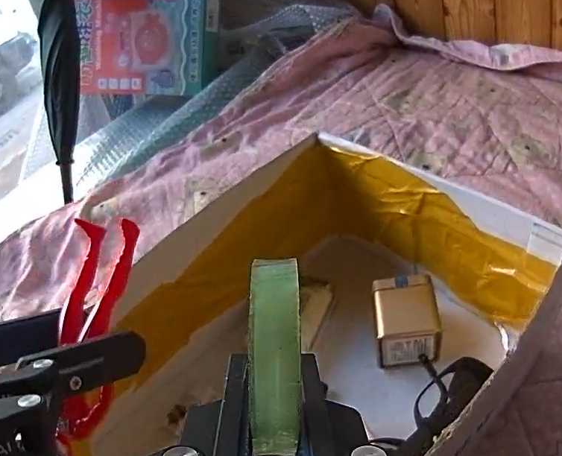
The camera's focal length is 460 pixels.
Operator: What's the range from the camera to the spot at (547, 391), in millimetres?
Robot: 282 mm
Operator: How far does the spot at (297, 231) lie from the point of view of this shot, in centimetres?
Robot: 40.0 cm
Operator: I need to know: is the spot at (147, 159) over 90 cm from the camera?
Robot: no
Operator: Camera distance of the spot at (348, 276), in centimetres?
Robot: 40.2 cm
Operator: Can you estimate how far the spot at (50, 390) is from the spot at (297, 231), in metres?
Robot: 0.296 m
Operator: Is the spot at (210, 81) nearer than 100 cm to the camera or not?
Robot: yes
